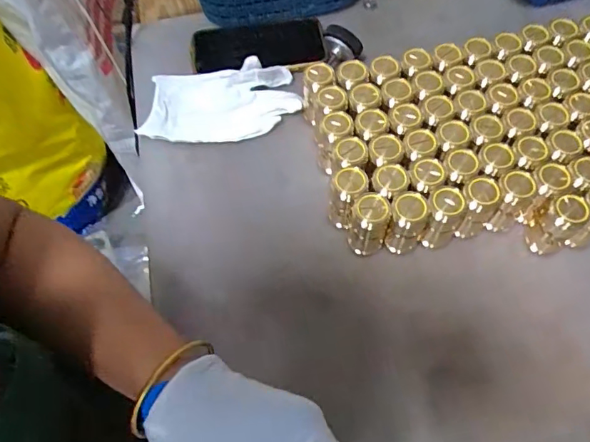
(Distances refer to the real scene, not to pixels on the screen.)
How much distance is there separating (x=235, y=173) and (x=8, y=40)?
1.855 ft

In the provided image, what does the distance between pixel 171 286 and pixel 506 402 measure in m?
0.294

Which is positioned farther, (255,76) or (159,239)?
(255,76)

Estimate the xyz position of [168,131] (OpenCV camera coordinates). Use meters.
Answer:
(-0.130, -0.093, 0.503)

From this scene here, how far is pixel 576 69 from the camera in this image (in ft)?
1.526

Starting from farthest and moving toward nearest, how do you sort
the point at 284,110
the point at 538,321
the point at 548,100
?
the point at 284,110 → the point at 548,100 → the point at 538,321

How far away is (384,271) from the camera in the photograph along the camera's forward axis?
43.5cm

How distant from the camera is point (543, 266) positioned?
0.426m

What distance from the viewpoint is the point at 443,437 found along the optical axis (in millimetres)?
373

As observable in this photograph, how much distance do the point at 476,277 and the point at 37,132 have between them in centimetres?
78.7

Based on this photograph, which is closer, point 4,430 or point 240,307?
point 4,430

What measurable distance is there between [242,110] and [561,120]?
0.313 m

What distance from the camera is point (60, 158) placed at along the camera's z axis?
3.075 ft

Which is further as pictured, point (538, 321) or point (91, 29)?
point (91, 29)

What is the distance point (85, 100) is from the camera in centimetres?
80.5

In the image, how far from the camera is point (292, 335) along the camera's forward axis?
0.413m

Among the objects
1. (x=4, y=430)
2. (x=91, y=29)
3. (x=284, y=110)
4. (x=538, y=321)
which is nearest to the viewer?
(x=4, y=430)

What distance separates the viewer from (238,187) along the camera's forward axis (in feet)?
1.576

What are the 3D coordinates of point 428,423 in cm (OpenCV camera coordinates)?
(10.6, 16.0, 38.0)

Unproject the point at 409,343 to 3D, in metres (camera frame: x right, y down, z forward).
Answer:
(0.097, 0.104, 0.407)

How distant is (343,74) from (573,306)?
0.969 ft

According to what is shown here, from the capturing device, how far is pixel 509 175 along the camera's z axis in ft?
1.342

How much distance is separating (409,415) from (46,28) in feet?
2.239
